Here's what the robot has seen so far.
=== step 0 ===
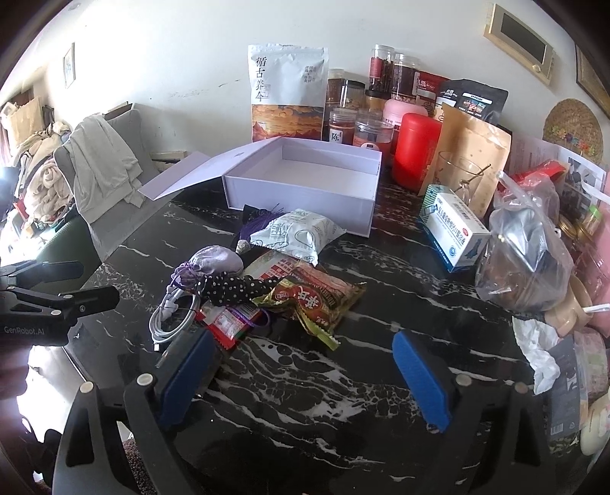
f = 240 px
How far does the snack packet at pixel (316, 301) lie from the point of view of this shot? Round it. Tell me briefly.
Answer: Approximately 19 cm.
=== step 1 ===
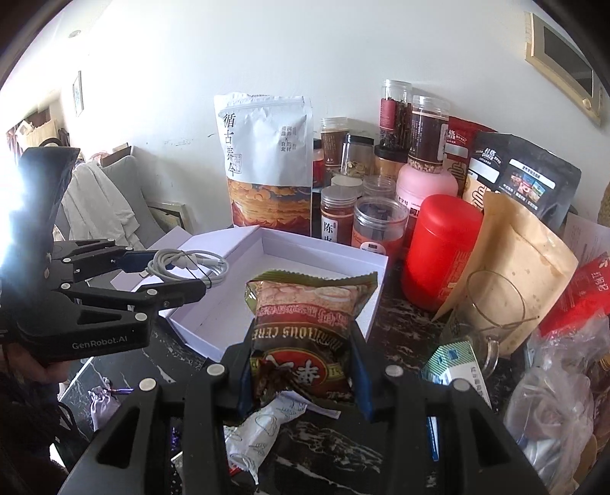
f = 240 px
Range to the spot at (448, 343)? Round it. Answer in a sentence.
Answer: The depth is 24 cm.
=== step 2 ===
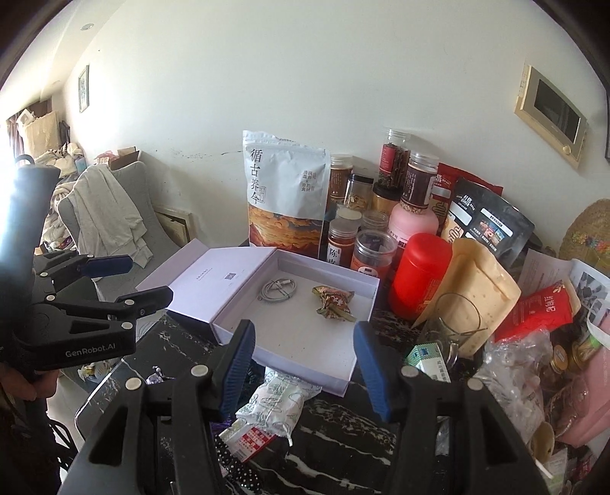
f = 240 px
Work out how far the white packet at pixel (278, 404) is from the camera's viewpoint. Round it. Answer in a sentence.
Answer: It's 26 cm away.
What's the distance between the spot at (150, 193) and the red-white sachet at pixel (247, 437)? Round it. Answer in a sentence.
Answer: The distance is about 122 cm.
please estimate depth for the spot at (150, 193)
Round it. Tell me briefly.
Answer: Estimated at 101 cm.
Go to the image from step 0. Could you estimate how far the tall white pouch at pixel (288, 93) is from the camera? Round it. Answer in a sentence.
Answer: I'd say 41 cm.
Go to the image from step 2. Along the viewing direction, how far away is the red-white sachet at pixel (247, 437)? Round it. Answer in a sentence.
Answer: That's 25 cm.
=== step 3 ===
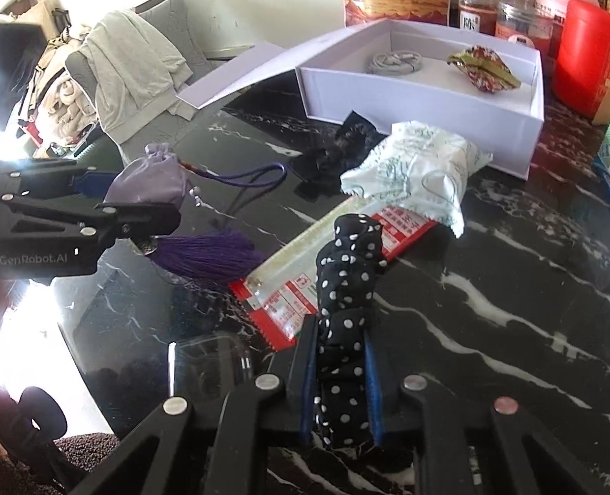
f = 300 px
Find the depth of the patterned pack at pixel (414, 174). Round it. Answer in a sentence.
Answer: It's 17 cm away.
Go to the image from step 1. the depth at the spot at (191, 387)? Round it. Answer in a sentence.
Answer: I'd say 6 cm.
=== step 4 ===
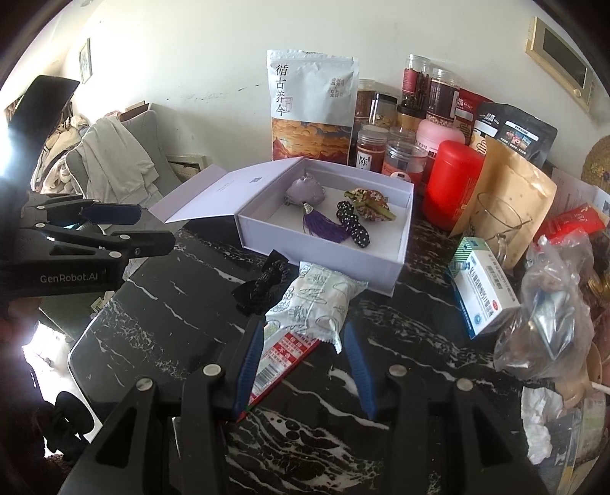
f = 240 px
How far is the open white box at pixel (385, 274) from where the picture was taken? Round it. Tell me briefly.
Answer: About 27 cm from the camera.
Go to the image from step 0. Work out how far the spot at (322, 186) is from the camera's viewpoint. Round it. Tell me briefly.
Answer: Maybe 42 cm.
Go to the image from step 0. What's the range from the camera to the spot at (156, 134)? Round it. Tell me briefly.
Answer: Looks like 84 cm.
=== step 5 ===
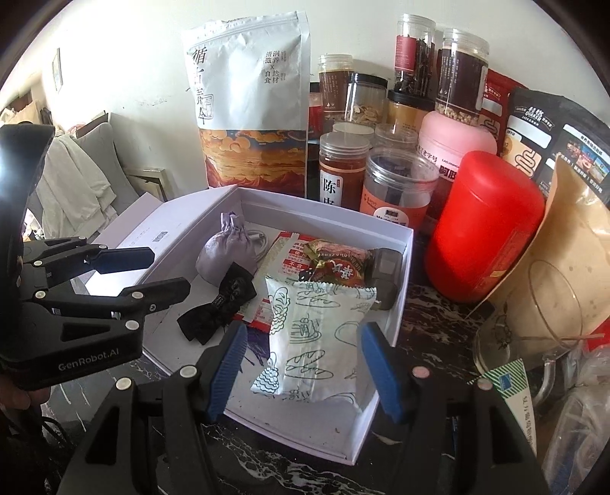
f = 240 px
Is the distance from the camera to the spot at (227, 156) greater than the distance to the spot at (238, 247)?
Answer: Yes
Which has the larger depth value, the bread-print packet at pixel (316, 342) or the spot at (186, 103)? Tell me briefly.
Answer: Farther: the spot at (186, 103)
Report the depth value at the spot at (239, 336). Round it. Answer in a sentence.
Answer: The depth is 11 cm.
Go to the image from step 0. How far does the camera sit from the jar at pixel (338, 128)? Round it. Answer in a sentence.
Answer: The jar at pixel (338, 128) sits about 45 cm away.
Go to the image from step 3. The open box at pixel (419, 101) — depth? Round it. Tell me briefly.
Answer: Roughly 21 cm.
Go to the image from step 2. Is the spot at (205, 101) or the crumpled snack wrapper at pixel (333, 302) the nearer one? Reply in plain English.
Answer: The crumpled snack wrapper at pixel (333, 302), by the look of it.
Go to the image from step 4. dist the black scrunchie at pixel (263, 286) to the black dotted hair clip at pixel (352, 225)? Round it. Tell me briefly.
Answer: roughly 16 cm
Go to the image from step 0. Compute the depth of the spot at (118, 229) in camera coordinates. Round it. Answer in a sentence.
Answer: I'd estimate 70 cm.
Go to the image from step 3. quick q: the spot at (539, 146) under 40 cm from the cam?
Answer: Yes
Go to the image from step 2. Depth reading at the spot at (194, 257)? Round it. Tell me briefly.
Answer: Depth: 57 cm.
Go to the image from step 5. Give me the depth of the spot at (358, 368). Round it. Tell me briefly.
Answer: Maybe 15 cm.
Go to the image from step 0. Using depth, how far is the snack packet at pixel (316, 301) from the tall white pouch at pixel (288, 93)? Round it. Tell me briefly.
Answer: approx 46 cm
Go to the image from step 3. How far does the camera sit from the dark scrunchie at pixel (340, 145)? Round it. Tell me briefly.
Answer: 25 cm, roughly.
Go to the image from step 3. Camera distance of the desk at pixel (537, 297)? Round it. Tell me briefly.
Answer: Approximately 15 cm.
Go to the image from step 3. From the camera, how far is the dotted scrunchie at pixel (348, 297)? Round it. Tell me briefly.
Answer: 11 cm from the camera.
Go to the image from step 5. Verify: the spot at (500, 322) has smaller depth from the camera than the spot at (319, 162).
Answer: Yes
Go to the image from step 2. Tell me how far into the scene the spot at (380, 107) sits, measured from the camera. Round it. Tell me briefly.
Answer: Roughly 44 cm.
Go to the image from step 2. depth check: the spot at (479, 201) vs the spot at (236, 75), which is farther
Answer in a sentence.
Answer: The spot at (236, 75) is farther.
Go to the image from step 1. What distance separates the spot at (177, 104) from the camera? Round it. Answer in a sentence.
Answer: It's 59 cm away.
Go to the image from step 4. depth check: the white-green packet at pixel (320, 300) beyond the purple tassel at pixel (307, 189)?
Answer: No
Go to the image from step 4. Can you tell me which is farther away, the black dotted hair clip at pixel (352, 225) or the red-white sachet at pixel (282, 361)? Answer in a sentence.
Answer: The black dotted hair clip, it's more distant.
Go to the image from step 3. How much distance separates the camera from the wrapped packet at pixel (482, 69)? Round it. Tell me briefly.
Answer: Close to 25 cm.
